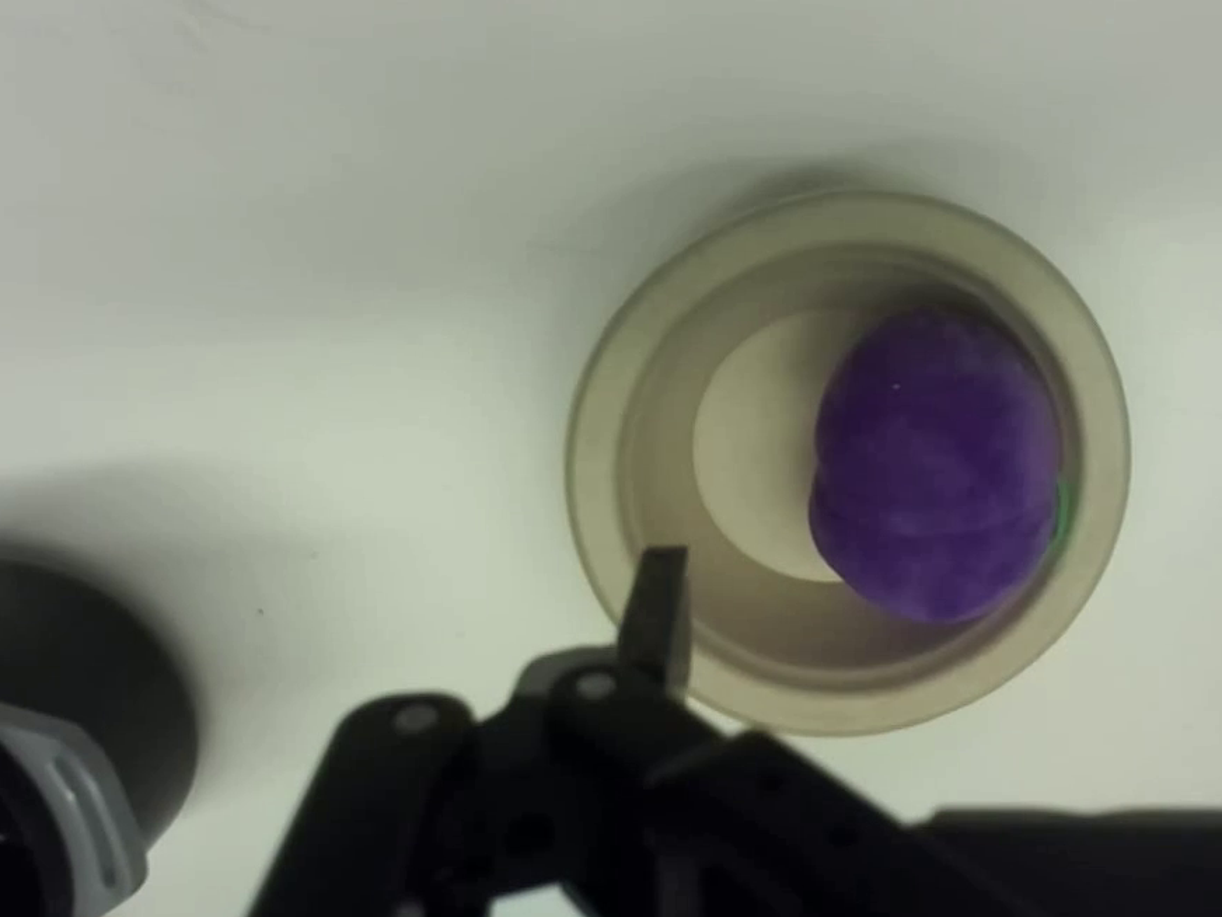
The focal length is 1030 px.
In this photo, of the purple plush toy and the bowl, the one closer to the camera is the purple plush toy.
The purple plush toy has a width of 0.064 meters.
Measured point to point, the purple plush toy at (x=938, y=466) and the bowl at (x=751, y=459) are 0.076 meters apart.
